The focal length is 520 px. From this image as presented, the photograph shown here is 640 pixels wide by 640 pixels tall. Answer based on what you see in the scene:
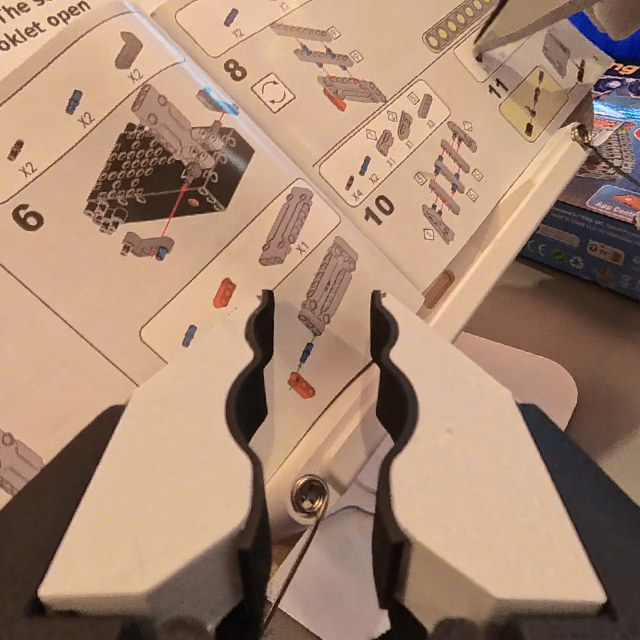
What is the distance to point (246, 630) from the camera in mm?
255

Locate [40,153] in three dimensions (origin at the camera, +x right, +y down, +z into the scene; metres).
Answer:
(-0.069, -0.040, 0.132)

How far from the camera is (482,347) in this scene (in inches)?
14.76

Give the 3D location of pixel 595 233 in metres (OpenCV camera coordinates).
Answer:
(0.196, -0.060, 0.371)

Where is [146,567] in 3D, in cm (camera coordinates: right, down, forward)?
(-2.2, 3.2, 6.5)

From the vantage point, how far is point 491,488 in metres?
0.07

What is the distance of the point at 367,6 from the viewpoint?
20.8cm

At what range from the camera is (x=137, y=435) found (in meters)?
0.09

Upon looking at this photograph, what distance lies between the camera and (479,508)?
72 mm

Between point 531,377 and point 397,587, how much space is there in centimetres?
30.8

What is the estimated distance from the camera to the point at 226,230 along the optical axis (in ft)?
0.49

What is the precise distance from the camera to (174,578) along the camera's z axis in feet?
0.21

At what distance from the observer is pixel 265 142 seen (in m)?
0.16
